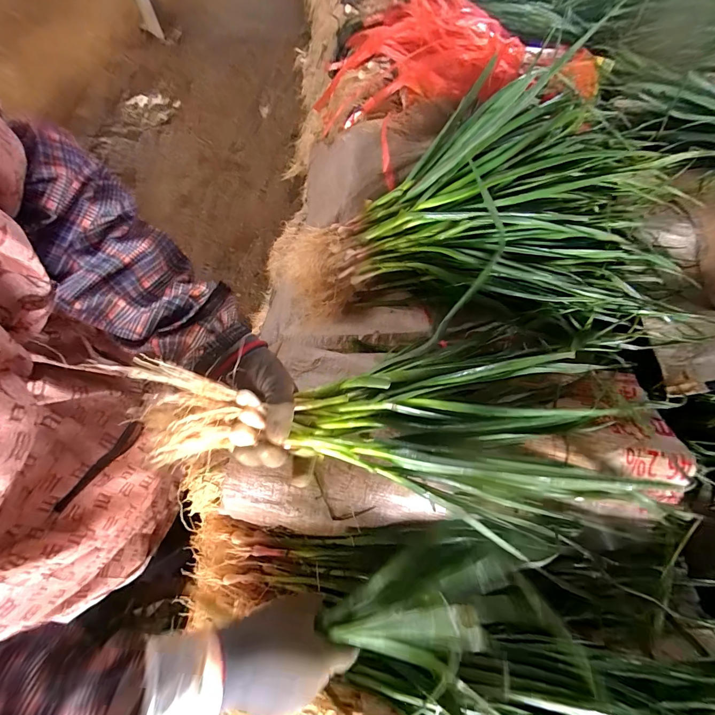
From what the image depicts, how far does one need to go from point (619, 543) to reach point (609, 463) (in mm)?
102

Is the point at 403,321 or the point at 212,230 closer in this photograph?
the point at 403,321

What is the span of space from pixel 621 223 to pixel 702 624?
1.797ft

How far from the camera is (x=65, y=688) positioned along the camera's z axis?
238 millimetres

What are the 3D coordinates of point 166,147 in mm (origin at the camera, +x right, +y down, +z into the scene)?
(-895, -988, 1728)

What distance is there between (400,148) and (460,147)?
18.3 cm

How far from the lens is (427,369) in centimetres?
42.6

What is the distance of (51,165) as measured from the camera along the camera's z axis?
27.2cm

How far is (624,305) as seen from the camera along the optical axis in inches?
22.53

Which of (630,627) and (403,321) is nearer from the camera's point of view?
(630,627)

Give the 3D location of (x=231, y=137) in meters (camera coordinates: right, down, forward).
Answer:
(-0.587, -1.023, 1.707)

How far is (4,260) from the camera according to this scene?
225 mm

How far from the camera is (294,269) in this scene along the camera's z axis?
0.609 m

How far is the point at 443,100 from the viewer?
0.708m

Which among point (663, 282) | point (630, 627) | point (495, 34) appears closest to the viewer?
point (630, 627)

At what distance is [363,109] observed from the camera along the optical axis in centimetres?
80.3

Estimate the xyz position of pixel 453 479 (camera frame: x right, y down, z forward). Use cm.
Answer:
(10.8, 13.6, 41.1)

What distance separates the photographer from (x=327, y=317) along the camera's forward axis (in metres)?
0.659

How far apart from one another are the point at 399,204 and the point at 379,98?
13.69 inches

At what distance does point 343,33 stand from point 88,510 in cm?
127.5

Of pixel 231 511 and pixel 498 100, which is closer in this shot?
pixel 231 511

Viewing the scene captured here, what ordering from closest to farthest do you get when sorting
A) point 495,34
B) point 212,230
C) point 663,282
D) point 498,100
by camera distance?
1. point 498,100
2. point 663,282
3. point 495,34
4. point 212,230

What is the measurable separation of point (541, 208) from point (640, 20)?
743 mm
